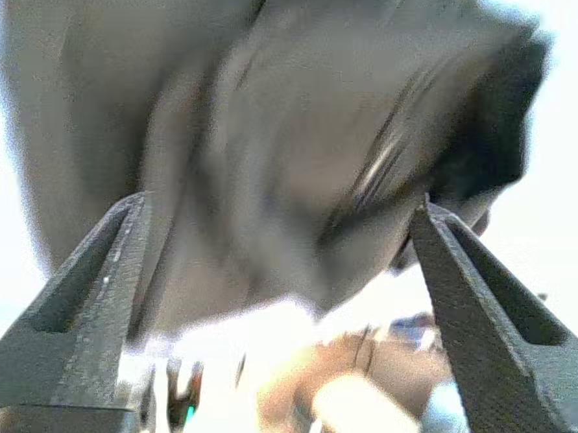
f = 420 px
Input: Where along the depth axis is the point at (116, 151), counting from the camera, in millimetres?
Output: 278 millimetres
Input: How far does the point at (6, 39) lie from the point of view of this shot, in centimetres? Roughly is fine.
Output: 23 centimetres
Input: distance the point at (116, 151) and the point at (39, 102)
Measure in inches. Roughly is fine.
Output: 2 inches
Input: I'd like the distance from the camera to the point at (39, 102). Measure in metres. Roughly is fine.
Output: 0.25 metres
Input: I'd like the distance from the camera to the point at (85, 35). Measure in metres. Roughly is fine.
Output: 0.25 metres
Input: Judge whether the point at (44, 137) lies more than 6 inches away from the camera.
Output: yes
